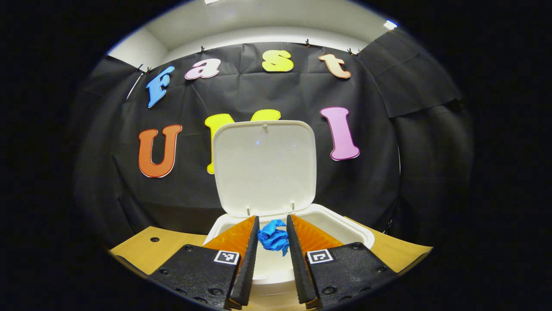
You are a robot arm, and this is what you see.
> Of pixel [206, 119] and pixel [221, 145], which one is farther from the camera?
Pixel [206, 119].
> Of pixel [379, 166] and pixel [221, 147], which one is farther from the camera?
Pixel [379, 166].
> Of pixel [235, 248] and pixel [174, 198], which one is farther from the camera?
Pixel [174, 198].
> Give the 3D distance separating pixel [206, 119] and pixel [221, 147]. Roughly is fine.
~43 centimetres
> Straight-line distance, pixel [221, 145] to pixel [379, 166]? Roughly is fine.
Roughly 73 centimetres.
